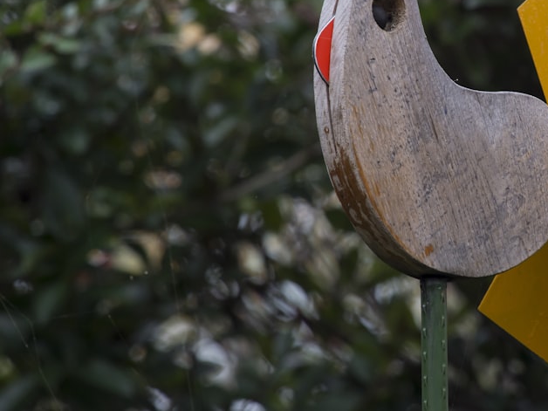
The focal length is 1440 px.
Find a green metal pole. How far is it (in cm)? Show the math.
Location: (434, 345)
Edge pixels: (432, 277), (435, 410)
Size in pixels = sqrt((435 - 432)^2 + (410 - 277)^2) = 133 px
Real size: about 7.5 cm
Distance from the camera = focal length * real size / size in pixels = 1440 * 7.5 / 133 = 81.2 cm
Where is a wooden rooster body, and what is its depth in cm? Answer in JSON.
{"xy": [429, 139], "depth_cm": 79.6}
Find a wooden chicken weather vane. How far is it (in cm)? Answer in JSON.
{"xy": [510, 162], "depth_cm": 82.5}
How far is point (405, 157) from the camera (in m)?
0.79
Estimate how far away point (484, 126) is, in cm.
82.2
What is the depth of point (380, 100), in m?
0.78
